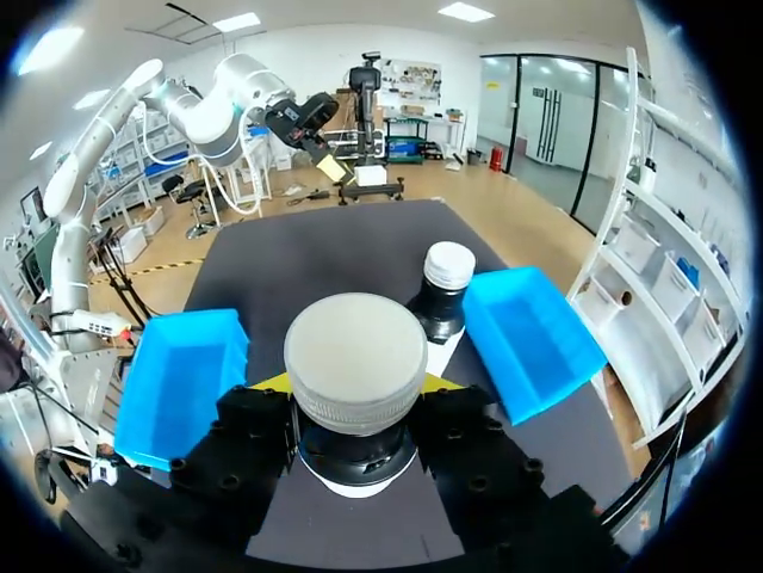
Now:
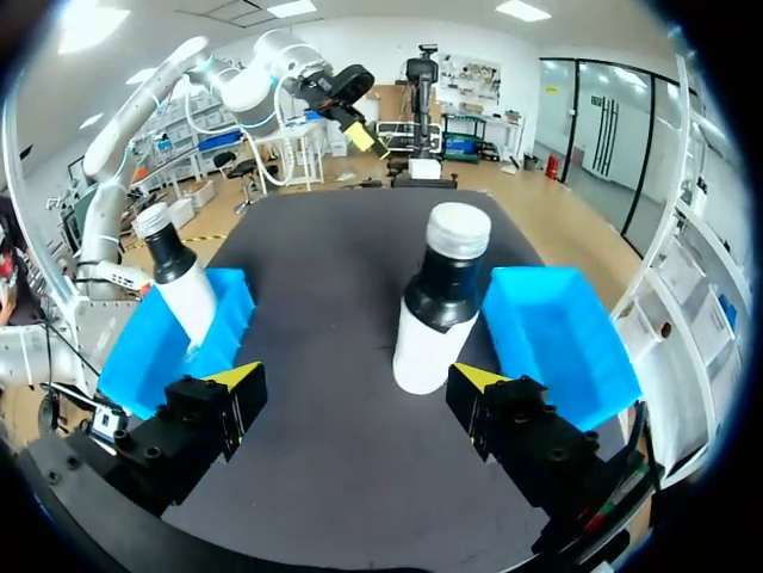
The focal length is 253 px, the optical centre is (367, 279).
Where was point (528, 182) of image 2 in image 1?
[473, 176]
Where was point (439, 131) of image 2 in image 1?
[382, 136]
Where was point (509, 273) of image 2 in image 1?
[479, 280]
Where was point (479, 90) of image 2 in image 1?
[420, 91]
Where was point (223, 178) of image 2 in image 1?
[172, 203]
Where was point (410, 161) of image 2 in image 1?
[356, 169]
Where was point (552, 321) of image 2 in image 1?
[518, 314]
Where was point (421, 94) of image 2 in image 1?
[364, 102]
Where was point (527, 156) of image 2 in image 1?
[470, 152]
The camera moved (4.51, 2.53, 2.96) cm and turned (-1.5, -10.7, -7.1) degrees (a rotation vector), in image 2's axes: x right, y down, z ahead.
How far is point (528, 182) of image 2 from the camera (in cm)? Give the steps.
Match in image 1: (473, 176)
Lens distortion: too large to triangulate
Estimated depth ≈ 281.2 cm
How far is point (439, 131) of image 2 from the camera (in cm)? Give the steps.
Match in image 1: (382, 136)
Lens distortion: too large to triangulate
Estimated depth ≈ 299.6 cm
